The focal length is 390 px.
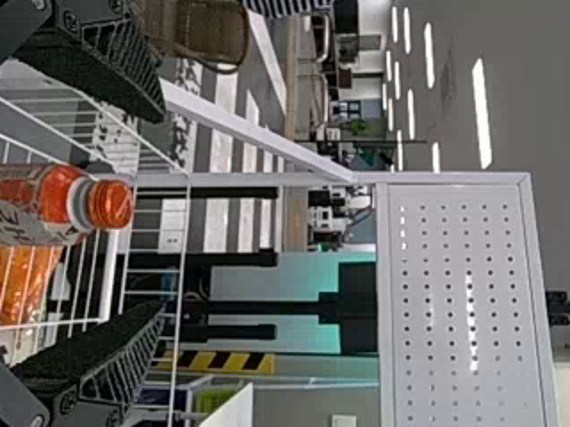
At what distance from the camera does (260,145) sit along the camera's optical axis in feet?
1.23

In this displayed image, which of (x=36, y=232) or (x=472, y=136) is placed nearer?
(x=36, y=232)

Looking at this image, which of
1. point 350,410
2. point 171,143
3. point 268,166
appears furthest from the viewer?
point 268,166

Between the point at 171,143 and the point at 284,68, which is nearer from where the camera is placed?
the point at 171,143

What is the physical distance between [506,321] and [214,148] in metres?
3.24

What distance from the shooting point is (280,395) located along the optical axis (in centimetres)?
202.3

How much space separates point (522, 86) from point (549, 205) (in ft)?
3.85

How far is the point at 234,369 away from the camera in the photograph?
80.54 inches

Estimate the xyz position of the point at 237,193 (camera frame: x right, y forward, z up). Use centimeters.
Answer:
(-20.7, 175.8, 9.2)

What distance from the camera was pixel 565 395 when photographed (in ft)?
5.82

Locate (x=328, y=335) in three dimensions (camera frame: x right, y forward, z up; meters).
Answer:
(0.238, 2.055, -0.653)

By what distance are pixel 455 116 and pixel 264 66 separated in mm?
2677

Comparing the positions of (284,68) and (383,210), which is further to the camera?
(284,68)

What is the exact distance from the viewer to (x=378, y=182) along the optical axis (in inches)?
18.77

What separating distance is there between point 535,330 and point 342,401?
1745 mm

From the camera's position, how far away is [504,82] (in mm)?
3501

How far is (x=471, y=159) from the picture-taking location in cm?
438.1

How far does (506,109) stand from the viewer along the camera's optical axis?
11.330 ft

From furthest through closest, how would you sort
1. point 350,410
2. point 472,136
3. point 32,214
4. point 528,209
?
point 472,136
point 350,410
point 528,209
point 32,214

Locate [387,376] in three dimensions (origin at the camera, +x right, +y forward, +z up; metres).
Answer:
(0.116, 0.427, -0.184)

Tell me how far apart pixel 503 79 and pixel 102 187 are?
4.14 m

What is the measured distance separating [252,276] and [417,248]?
1.80 metres

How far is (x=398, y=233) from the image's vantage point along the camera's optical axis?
1.505 feet
